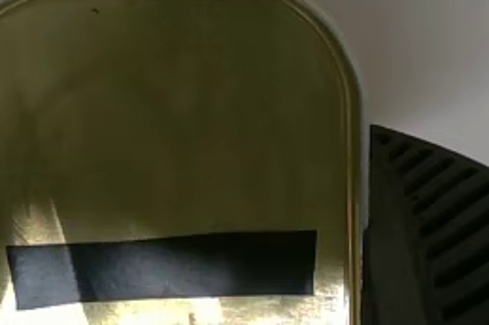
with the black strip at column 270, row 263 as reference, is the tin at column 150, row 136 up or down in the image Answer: up
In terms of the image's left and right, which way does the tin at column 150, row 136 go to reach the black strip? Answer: right
